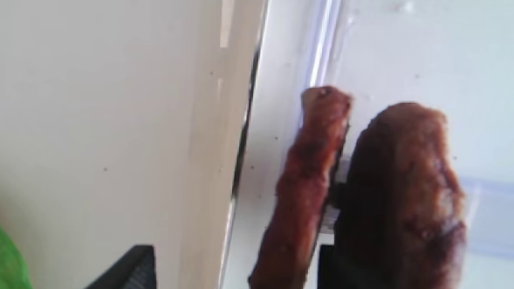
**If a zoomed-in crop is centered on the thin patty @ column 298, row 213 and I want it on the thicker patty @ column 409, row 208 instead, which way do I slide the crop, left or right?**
right

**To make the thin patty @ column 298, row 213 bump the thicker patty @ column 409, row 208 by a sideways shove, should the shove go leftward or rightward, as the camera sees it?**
rightward

